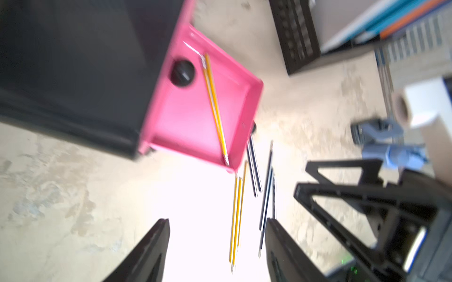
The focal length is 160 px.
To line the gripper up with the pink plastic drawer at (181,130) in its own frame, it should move 67 mm to the left and 24 mm down.
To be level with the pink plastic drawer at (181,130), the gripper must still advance 184 mm.
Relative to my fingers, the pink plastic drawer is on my left.
